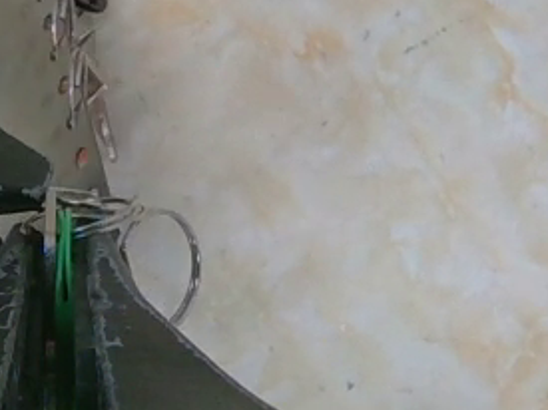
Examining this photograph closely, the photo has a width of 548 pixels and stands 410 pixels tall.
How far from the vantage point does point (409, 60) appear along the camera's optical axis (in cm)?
28.0

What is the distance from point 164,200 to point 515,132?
0.11 metres

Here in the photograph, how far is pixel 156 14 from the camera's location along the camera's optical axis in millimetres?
257

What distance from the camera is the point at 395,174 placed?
283 millimetres

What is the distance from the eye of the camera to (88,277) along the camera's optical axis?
0.11 metres

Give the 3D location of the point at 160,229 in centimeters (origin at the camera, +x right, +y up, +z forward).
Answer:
(-3.5, -0.8, 26.4)

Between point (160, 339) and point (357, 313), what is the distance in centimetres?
19.3

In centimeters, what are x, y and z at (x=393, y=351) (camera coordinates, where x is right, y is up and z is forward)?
(3.5, -4.5, 28.8)

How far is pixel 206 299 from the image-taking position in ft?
0.89

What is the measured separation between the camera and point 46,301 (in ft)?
0.35

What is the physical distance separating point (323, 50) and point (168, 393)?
0.20m

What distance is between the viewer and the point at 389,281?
0.936 feet

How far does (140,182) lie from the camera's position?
0.26 m

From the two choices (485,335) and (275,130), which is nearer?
(275,130)

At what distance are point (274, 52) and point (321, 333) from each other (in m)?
0.09

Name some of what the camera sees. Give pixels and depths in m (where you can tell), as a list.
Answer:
- thin green-edged key [60, 325]: 0.096 m
- toothed key [50, 36]
- wire keyring [172, 245]

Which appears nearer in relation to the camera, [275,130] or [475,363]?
[275,130]
